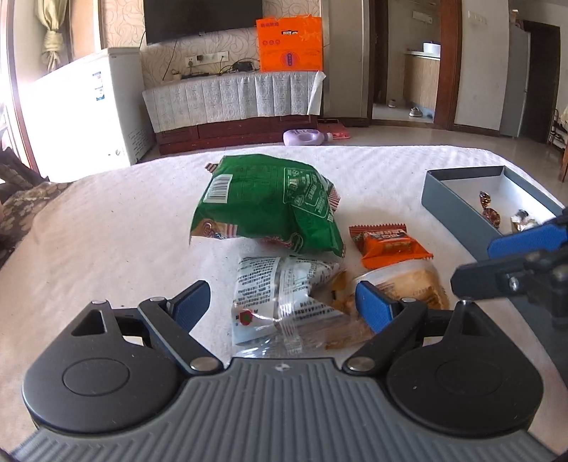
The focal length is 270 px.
Operator: Pretend the robot grabs the white textured cloth near (107,231) and brings it to the crumpled green foil snack bag near (270,203). Does the gripper carry it left or right in the frame?
Robot: Right.
Operator: With the orange wrapped bar as the reference, is the crumpled green foil snack bag near (270,203) to its left or right in the image?
Robot: Left.
Operator: Is the crumpled green foil snack bag near (270,203) narrow enough to go between the gripper's fingers at their full opening of 0.089m? Answer yes or no.
Robot: Yes.
